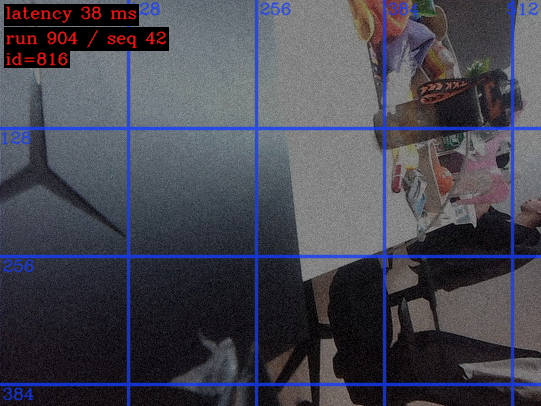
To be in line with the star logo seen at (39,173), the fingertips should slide 0.068 m to the left.
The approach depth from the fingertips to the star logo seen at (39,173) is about 0.048 m.
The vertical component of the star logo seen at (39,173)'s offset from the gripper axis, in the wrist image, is 0.027 m up.
